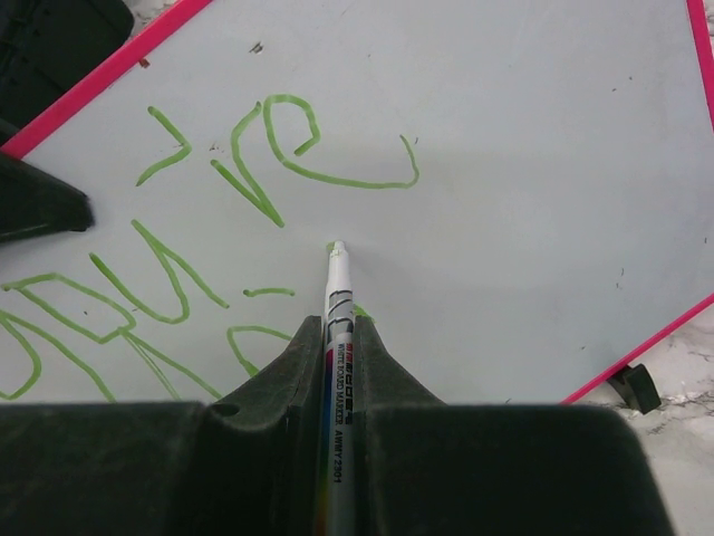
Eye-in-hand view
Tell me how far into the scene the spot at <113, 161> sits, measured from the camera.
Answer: The spot at <113, 161> sits about 15.5 centimeters away.
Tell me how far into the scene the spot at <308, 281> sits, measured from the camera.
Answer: The spot at <308, 281> sits about 19.3 centimeters away.
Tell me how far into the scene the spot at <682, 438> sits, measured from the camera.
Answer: The spot at <682, 438> sits about 26.3 centimeters away.
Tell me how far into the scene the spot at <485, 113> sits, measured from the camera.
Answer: The spot at <485, 113> sits about 18.1 centimeters away.
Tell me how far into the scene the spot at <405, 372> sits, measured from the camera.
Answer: The spot at <405, 372> sits about 10.1 centimeters away.
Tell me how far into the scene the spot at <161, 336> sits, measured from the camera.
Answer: The spot at <161, 336> sits about 18.7 centimeters away.
